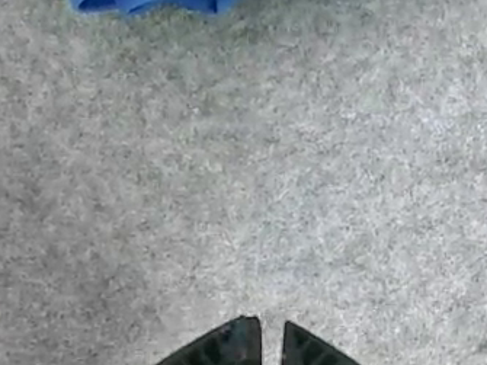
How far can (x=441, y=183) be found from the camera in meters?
0.253

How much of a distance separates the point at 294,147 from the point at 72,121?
7.9 centimetres

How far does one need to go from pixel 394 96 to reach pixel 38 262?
0.144m

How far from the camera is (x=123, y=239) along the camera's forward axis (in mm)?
244

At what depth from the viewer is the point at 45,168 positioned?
238 millimetres

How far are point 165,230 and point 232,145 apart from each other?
1.57 inches

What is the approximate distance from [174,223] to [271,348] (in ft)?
0.208

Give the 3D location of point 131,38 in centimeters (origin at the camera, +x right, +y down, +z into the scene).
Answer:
(-3.8, -4.9, 23.3)

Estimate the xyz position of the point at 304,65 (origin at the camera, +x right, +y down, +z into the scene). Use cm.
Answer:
(2.2, -4.2, 24.0)

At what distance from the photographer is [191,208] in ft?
0.803

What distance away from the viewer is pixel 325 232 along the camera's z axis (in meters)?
0.251

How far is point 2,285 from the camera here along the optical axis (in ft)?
0.800

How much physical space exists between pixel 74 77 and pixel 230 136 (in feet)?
0.186

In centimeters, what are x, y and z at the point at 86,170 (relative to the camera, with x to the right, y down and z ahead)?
(-5.6, -0.4, 23.9)

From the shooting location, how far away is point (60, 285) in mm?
246

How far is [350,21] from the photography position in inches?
9.40

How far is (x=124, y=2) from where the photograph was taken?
7.81 inches

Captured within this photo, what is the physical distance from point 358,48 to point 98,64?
9.2cm
